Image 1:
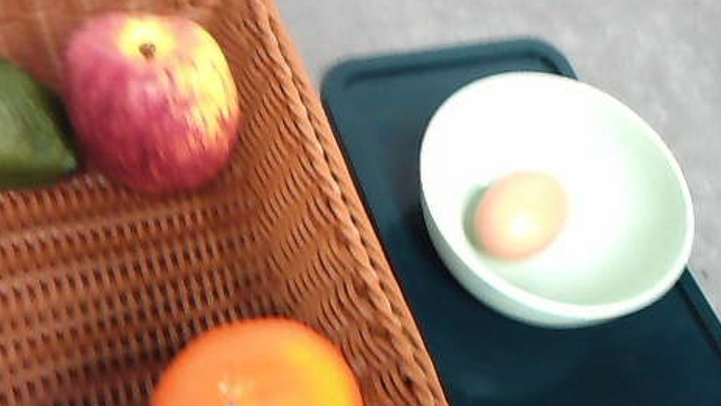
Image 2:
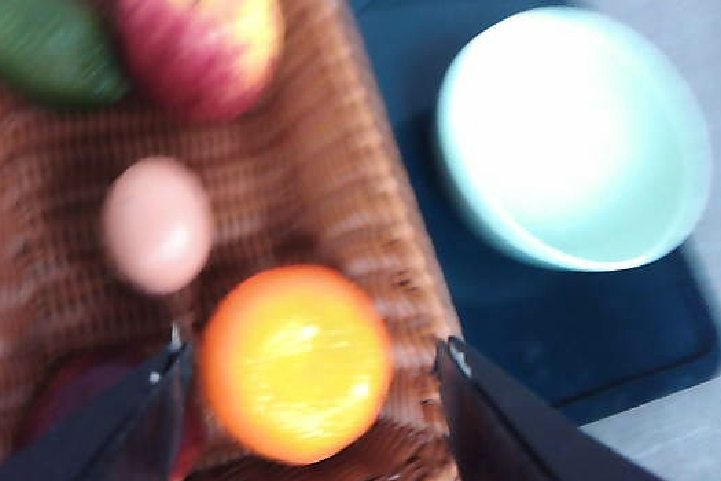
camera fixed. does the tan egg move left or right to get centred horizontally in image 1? Left.
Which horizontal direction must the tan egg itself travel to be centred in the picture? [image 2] Right.
